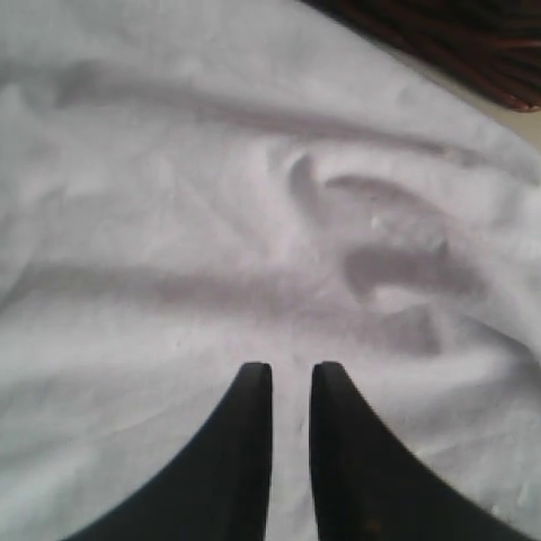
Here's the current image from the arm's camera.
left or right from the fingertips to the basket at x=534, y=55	Right.
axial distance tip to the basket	11.2 cm.
